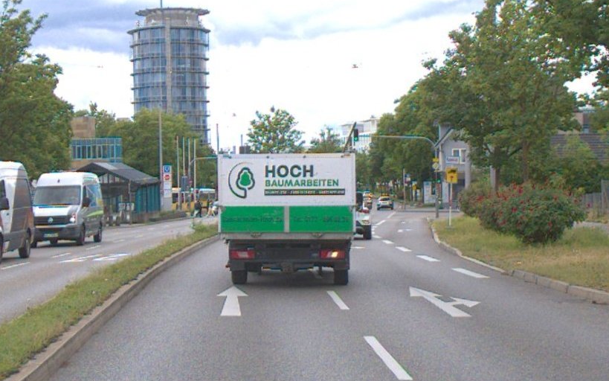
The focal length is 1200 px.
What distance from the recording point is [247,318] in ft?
49.1

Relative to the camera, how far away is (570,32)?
2142 centimetres

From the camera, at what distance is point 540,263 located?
2483 centimetres

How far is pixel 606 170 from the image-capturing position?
263 ft

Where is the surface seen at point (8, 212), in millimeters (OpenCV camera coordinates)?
(-7677, 539, 30795)

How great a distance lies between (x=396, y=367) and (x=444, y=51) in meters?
40.7

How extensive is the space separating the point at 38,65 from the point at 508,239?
154ft

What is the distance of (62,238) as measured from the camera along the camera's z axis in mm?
42373

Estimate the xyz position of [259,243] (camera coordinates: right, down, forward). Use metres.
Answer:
(-0.73, 0.81, 19.09)

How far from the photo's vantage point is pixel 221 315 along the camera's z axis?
15048 millimetres

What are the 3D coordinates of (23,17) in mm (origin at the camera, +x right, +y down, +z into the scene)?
(-17764, -10420, 75051)

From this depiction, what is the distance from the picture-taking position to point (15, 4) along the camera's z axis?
242 feet

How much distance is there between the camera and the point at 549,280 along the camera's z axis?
1992 centimetres

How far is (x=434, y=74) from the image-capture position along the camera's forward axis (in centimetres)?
4859

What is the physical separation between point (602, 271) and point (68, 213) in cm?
2620
